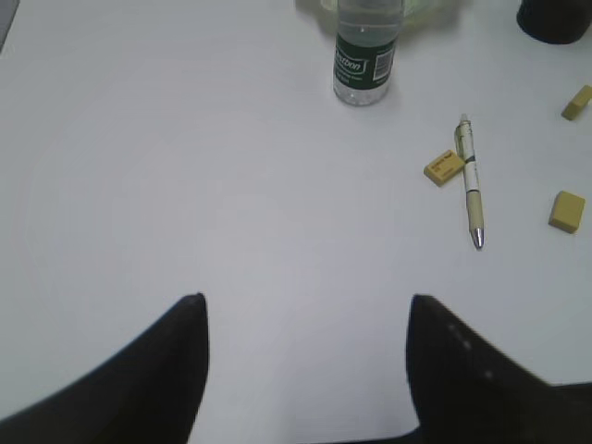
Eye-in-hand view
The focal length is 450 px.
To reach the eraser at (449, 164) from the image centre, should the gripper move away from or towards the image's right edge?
towards

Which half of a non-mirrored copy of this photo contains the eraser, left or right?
right

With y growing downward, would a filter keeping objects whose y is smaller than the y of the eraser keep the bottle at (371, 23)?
yes

